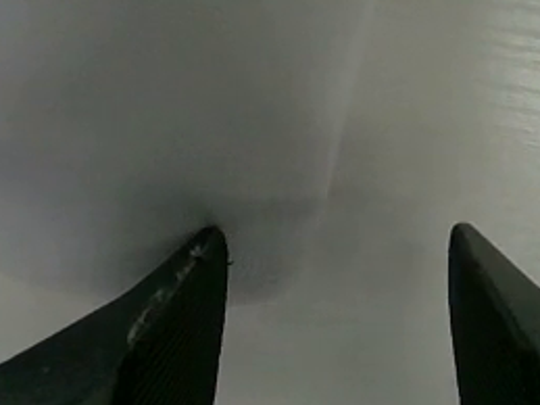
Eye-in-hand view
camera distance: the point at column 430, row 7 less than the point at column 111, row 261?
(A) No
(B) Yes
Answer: B
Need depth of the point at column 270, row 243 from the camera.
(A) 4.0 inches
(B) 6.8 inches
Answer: B
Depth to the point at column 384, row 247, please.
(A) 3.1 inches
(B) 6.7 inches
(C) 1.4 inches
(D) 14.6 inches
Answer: B
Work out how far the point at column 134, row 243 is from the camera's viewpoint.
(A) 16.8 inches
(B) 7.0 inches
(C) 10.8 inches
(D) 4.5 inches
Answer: B
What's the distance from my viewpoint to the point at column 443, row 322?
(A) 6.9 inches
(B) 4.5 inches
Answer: A
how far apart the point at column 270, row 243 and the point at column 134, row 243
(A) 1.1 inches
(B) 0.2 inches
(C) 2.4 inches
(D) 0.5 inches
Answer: A
